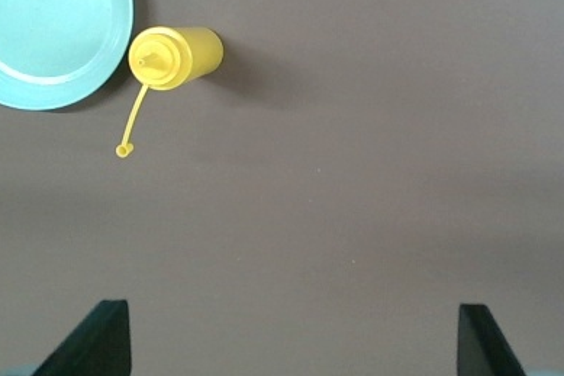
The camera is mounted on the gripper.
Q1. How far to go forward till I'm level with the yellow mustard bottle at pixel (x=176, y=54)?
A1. Around 26.3 cm.

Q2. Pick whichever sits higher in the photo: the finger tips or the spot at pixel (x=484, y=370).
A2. The finger tips.

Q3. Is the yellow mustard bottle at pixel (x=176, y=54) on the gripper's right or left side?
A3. Left.

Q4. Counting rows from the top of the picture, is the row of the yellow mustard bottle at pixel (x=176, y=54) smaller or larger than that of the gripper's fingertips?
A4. Smaller.

